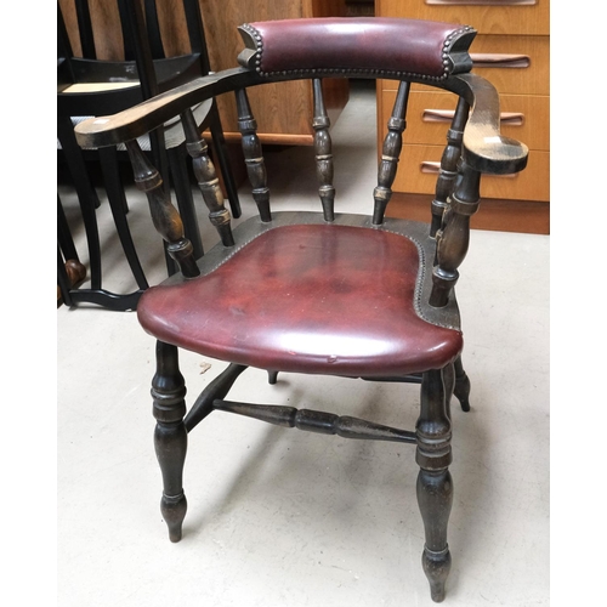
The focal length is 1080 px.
(1) Of pixel x=509, y=165 and the burgundy leather seat @ x=307, y=306, which lies nearer to the camera?
Solution: Pixel x=509, y=165
(2) I'd like the distance from the camera to the cabinet drawer @ x=443, y=105.
Solution: 2.74m
(3) Please report the distance between the lens and the chair arm rest @ x=159, y=109.
Solution: 1.71m
(4) Depth-wise, how much farther is pixel x=506, y=336 than the chair foot @ x=435, y=480?
Solution: 0.75m
(5) what is distance between the burgundy leather seat @ x=307, y=306 and the cabinet drawer @ x=443, y=105
Solution: 1.22m
(6) Roughly how far is the chair foot @ x=435, y=480 from the chair arm rest @ x=159, y=109 in the actual scene?
Solution: 0.73m
(7) For this image, determine the depth of pixel x=409, y=516.
Solution: 1.98m
